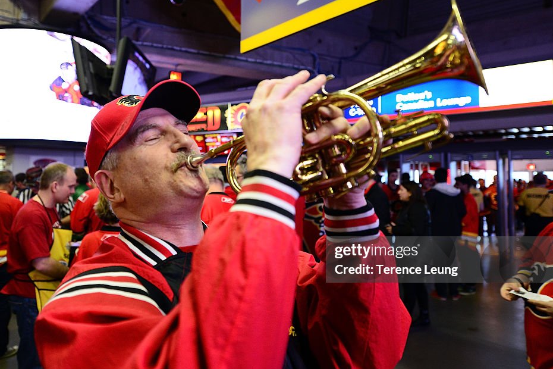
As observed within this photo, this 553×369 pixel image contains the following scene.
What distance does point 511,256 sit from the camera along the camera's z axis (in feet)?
9.44

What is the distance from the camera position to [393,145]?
1188 mm

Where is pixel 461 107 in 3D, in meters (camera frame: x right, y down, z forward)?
(3.14, -1.30, 7.01)

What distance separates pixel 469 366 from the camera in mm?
4032

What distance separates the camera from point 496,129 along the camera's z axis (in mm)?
7128

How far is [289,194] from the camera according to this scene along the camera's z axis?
0.78 metres

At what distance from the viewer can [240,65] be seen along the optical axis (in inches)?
365

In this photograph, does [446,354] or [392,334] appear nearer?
[392,334]

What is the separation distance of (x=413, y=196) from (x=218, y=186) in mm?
2636

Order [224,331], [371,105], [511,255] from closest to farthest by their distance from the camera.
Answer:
[224,331] → [371,105] → [511,255]

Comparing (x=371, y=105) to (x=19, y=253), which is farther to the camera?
(x=19, y=253)

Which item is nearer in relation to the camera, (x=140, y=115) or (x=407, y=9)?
(x=140, y=115)

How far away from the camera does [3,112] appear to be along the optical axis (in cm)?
522

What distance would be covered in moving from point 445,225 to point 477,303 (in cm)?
135

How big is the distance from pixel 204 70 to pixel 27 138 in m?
4.56

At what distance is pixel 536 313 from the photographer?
2.27m

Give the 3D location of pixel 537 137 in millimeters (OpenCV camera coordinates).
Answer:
(5448, -983, 8659)

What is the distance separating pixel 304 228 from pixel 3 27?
566cm

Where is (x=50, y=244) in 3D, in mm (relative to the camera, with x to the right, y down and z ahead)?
(-1855, 490, 3286)

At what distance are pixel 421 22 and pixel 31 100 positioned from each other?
27.9 ft

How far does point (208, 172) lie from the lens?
3822mm

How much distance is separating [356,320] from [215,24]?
8946mm

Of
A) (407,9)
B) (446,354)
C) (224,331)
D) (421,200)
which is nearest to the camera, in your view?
(224,331)
